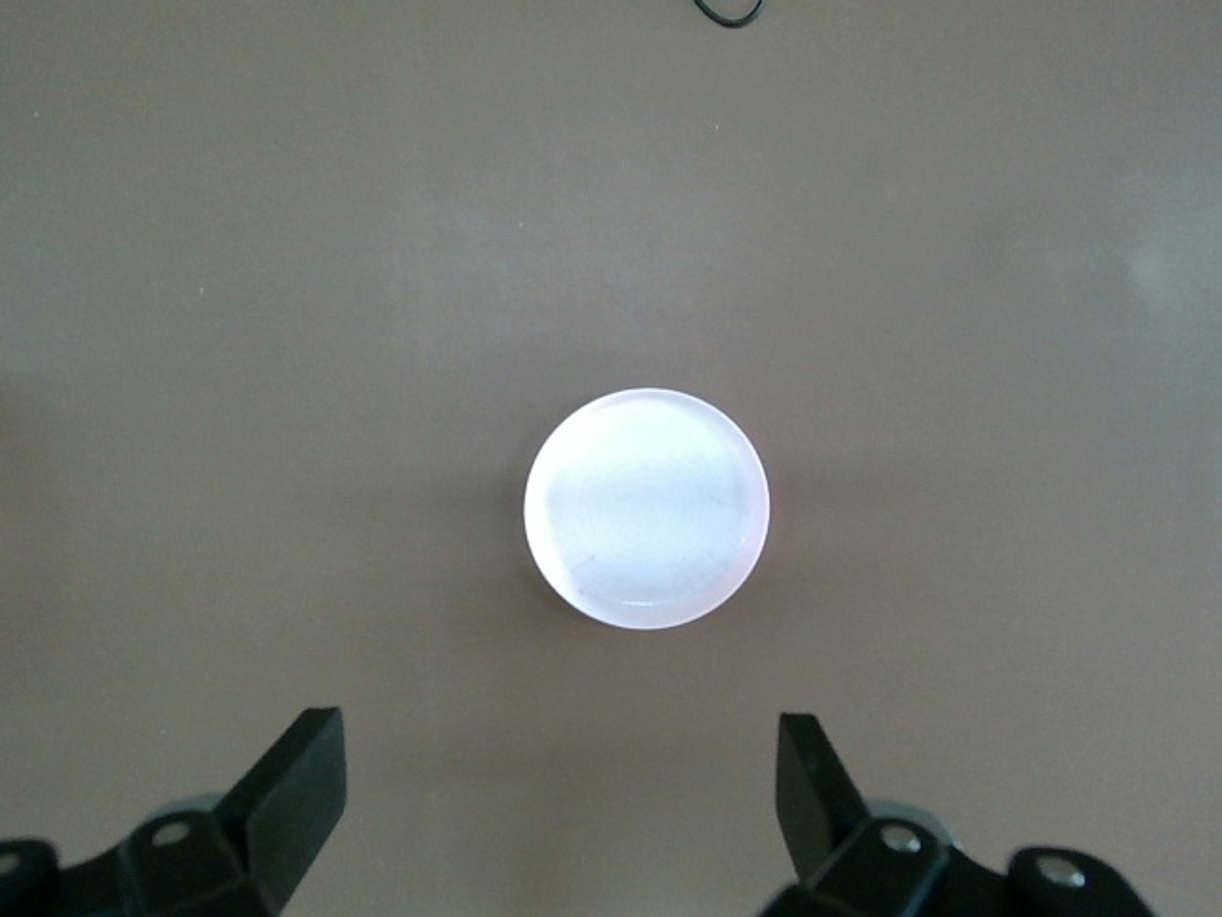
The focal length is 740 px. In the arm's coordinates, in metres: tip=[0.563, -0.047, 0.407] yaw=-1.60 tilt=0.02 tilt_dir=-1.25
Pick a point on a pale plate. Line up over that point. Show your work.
Pale plate: at (648, 509)
Where the gripper would land: (584, 482)
Error right in the picture: about 0.048 m
Error up in the picture: about -0.022 m
Picture right, in the arm's axes = (cos(yaw), sin(yaw)) = (cos(-1.60), sin(-1.60)) = (-0.029, -1.000)
Picture up, in the arm's axes = (-sin(yaw), cos(yaw)) = (1.000, -0.029)
Move = error right * picture right + error up * picture up = 0.048 * (-0.029, -1.000) + (-0.022) * (1.000, -0.029) = (-0.023, -0.047) m
Target = tip + move = (0.563, -0.047) + (-0.023, -0.047) = (0.540, -0.094) m
Length of the move = sqrt((-0.023)^2 + (-0.047)^2) = 0.052 m
Lined up to begin with (within 0.02 m)? 0.052 >= 0.02, so no
